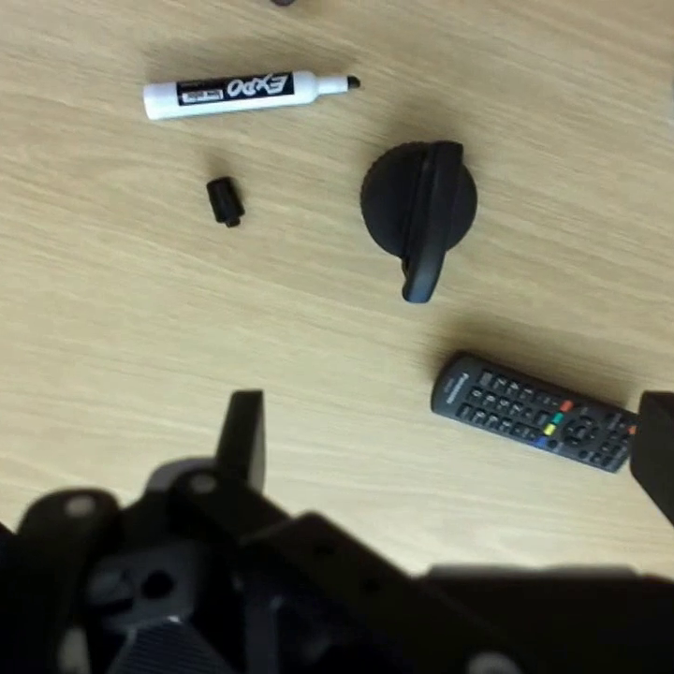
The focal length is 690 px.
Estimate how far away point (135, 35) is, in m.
0.370
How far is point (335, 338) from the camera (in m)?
0.466
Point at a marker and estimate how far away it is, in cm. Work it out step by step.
Position in the image: (252, 92)
Edge pixels: (143, 102), (359, 82)
Size in the image = sqrt((359 - 143)**2 + (102 - 82)**2) = 217 px
Physical size ~ 11.8 cm
Distance from the camera = focal length * physical size / size in the image = 690 * 11.8 / 217 = 37.5 cm
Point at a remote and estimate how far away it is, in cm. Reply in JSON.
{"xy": [489, 396], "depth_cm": 46.1}
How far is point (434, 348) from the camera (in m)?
0.474
